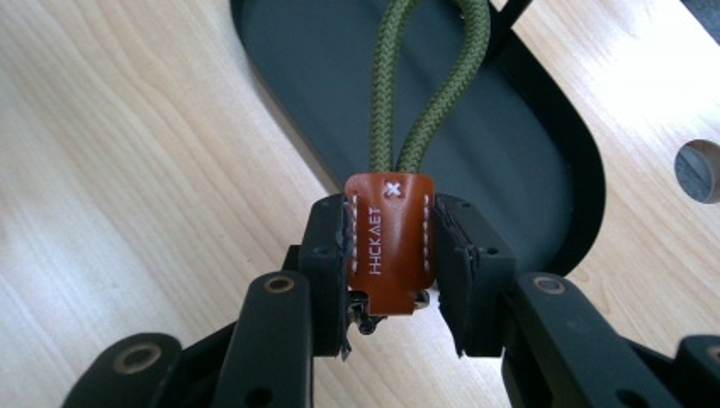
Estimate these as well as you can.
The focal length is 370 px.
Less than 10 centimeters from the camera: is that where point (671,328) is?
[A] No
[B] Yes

A

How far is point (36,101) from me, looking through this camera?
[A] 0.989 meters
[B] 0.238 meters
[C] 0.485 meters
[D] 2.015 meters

B

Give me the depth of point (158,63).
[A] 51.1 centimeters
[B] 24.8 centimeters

B

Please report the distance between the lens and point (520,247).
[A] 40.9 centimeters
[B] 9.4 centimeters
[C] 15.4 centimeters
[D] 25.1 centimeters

D

